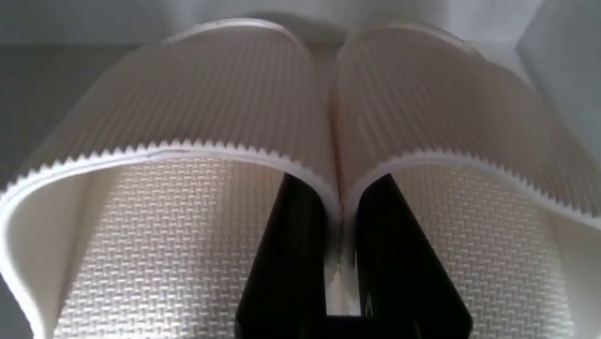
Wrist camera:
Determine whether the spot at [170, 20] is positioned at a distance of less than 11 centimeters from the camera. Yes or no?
no
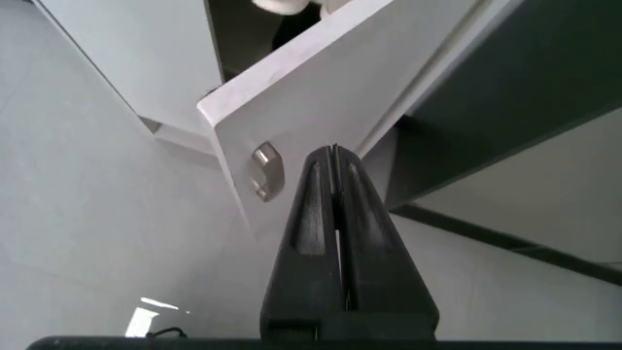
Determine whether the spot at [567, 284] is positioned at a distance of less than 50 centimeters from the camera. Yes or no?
no
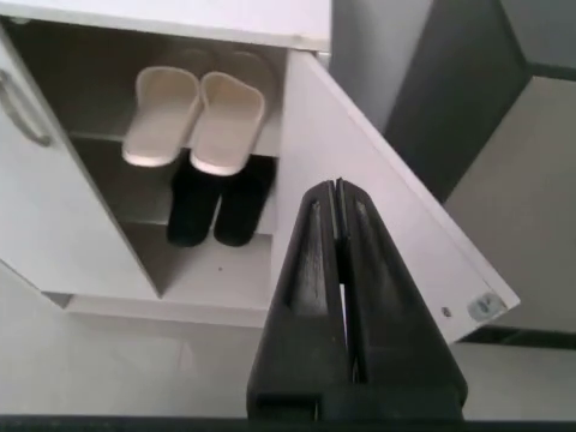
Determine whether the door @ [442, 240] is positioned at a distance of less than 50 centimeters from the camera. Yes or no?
yes
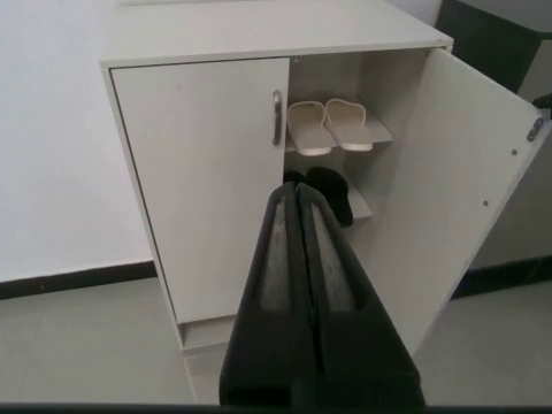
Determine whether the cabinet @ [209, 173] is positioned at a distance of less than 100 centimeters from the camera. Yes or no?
yes
